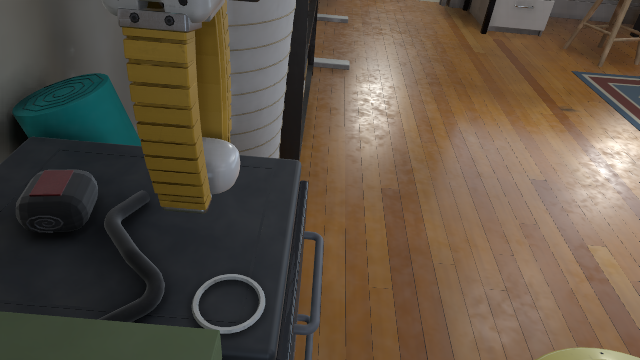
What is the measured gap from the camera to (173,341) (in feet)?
0.883

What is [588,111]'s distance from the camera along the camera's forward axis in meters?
2.235

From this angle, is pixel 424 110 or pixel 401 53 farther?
pixel 401 53

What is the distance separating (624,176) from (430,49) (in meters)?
1.406

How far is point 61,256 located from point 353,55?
234.6cm

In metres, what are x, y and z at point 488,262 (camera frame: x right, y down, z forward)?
(0.497, 0.243, 1.317)

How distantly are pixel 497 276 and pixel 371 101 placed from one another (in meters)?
1.107

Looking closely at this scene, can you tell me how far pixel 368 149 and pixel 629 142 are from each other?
1.215 metres

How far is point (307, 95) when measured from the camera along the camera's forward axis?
1992mm

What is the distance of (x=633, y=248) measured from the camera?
55.87 inches

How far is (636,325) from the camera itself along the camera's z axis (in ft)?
3.845

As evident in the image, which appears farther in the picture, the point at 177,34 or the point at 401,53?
the point at 401,53

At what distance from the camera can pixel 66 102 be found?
63.8cm

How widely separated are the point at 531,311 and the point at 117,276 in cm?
109.2

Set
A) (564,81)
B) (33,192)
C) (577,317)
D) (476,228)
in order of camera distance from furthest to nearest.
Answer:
(564,81) → (476,228) → (577,317) → (33,192)

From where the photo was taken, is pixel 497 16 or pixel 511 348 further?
pixel 497 16

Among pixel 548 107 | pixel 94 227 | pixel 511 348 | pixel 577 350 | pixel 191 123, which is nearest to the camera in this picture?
pixel 191 123

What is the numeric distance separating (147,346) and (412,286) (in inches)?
40.78

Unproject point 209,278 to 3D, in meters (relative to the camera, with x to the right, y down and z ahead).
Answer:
(-0.110, 0.098, 0.444)

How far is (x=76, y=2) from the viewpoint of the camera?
82.1cm

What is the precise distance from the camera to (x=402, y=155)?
5.776 ft

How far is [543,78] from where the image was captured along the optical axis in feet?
8.369

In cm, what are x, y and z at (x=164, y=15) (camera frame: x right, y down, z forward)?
(-7.3, -7.7, 21.0)
